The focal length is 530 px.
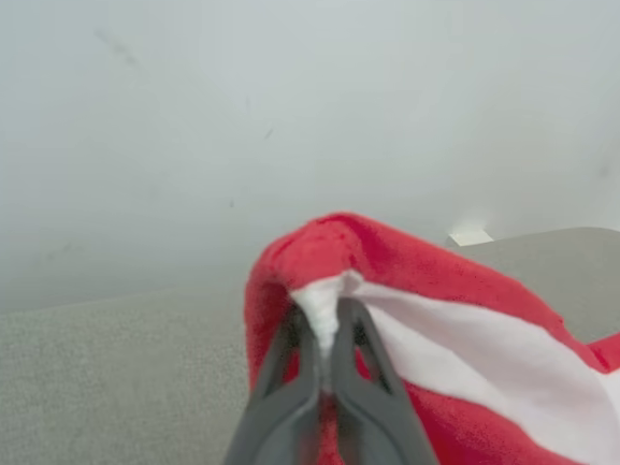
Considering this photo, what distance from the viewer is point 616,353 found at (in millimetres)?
181

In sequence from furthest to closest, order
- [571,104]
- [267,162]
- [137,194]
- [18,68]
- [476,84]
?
[571,104] → [476,84] → [267,162] → [137,194] → [18,68]

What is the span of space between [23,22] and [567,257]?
54.7cm

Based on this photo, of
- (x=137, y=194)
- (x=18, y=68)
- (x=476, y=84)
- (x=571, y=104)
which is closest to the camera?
(x=18, y=68)

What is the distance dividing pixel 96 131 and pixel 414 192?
43.2 cm

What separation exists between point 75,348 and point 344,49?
1.328ft

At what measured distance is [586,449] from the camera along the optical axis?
0.480 ft

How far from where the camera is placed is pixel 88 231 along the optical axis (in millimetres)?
542

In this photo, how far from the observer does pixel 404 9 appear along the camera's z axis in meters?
0.568

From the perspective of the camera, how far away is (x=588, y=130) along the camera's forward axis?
0.856 m

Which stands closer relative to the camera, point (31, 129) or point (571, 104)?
point (31, 129)

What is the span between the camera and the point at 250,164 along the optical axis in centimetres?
59.1

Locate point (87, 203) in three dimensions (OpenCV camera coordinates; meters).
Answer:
(-0.218, -0.028, 0.524)

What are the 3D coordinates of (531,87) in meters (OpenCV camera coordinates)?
(0.303, -0.198, 0.732)

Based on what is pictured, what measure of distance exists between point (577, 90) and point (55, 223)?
2.375 feet

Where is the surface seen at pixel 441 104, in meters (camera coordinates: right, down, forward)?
(0.164, -0.159, 0.672)

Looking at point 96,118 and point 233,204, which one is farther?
point 233,204

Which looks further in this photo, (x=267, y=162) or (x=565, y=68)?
(x=565, y=68)

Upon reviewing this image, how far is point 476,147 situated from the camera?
0.756m

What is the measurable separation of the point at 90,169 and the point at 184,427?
0.324 meters

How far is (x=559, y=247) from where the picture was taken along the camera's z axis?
22.62 inches

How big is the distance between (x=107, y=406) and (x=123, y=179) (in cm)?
30.9

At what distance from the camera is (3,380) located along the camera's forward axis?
0.269 meters
